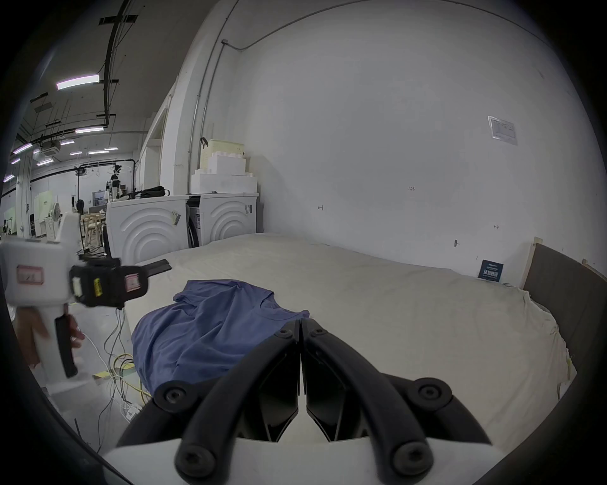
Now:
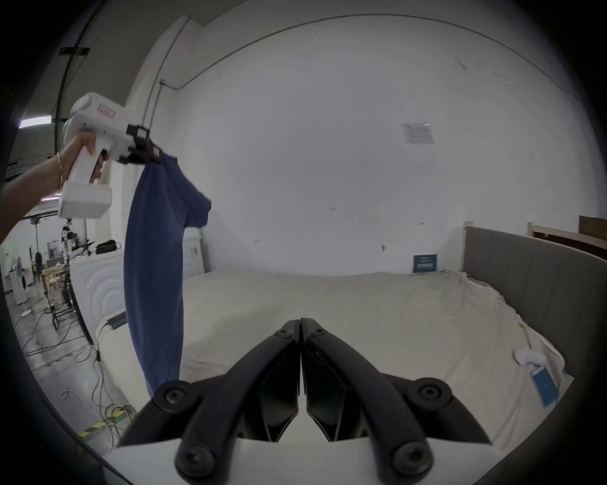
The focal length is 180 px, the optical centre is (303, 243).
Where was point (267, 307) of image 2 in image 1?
[332, 281]
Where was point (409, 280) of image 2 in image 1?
[477, 285]
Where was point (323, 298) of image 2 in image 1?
[393, 284]
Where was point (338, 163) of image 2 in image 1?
[423, 140]
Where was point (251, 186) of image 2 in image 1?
[323, 149]
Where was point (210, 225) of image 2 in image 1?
[269, 185]
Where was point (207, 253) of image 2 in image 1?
[262, 213]
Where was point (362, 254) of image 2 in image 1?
[432, 245]
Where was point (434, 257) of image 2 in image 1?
[501, 266]
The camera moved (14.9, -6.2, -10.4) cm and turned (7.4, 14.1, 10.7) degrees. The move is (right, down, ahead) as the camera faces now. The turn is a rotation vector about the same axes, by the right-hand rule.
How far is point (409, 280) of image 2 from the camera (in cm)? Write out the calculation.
In image 1: (477, 285)
Lens distortion: too large to triangulate
Depth by eye: about 93.3 cm
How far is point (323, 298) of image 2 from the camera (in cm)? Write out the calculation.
In image 1: (393, 284)
Lens distortion: too large to triangulate
Depth by eye: about 85.7 cm
